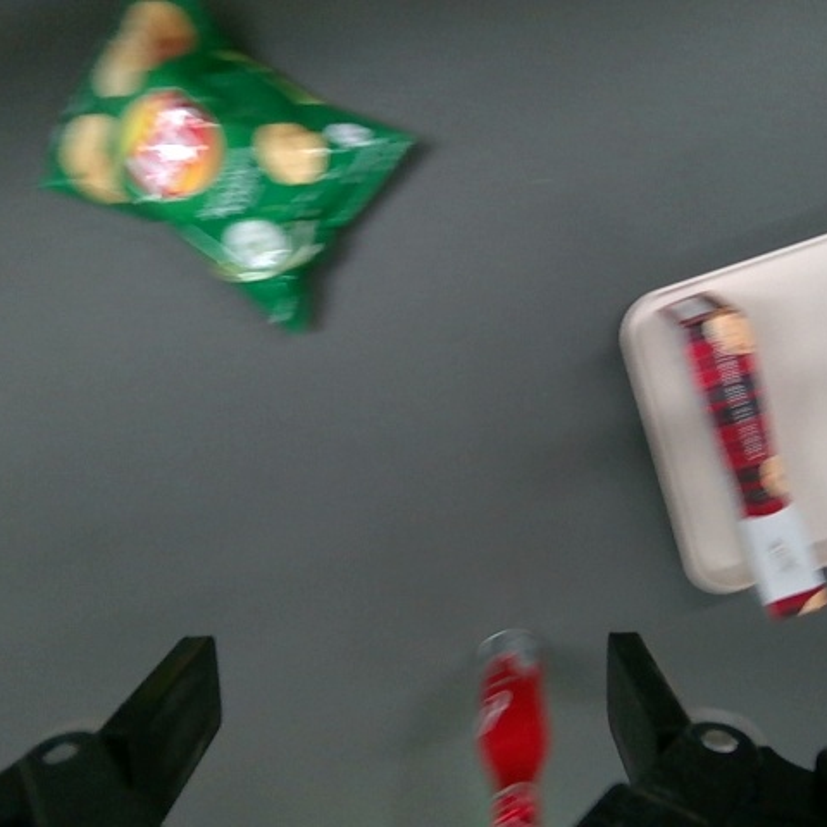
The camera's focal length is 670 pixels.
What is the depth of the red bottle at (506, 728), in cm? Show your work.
Physical size ≈ 5.0 cm
Edge pixels: (478, 728), (548, 728)
Size in the image = 548 - 478 = 70 px
Distance = focal length × physical size / size in the image = 670 × 5.0 / 70 = 47.9 cm
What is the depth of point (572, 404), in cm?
51.7
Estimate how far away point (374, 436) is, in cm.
53.6
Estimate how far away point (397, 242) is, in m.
0.493
